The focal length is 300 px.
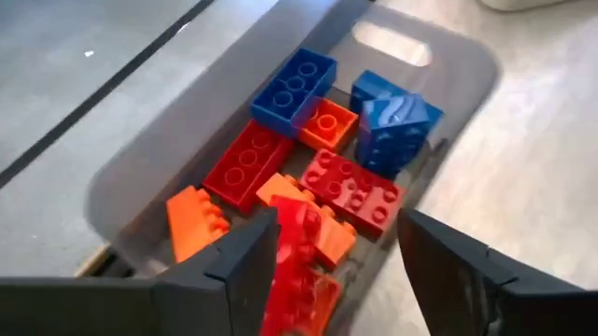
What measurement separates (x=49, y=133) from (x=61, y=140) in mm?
69

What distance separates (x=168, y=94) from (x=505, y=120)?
1.215m

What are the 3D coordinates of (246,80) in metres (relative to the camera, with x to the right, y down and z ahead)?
(-0.037, -0.061, 0.203)

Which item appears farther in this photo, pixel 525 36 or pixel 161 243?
pixel 525 36

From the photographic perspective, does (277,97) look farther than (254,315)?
Yes

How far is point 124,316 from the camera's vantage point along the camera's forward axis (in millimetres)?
37

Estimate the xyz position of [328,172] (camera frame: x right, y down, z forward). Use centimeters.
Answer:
(1.8, 0.0, 20.0)

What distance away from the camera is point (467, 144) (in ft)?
0.771

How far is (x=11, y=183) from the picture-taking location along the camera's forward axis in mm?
1079

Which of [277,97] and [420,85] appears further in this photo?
[420,85]

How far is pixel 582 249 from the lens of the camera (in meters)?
0.195

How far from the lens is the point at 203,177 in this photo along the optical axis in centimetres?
21.2

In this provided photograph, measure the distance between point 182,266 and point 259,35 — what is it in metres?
0.167

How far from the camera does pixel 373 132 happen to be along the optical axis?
0.166 m

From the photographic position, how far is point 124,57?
1.315 m

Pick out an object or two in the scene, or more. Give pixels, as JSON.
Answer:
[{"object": "red brick", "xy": [297, 257]}]

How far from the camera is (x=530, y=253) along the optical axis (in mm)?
196

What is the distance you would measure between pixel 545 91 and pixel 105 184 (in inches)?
12.84
